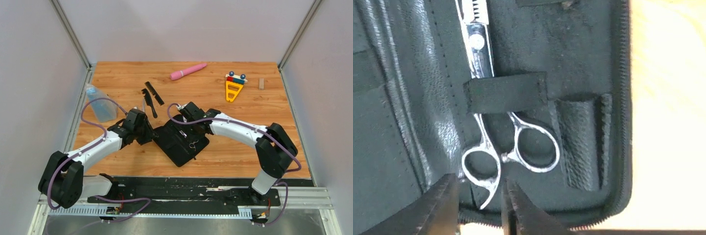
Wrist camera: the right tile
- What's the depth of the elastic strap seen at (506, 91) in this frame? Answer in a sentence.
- The camera depth at the elastic strap seen at (506, 91) is 16.2 centimeters.
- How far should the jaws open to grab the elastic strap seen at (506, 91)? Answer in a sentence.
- In reality, the elastic strap seen at (506, 91) is 1.7 centimeters wide.
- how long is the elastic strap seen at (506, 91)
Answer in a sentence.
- A ruler laid along the elastic strap seen at (506, 91) would read about 4.1 centimeters.
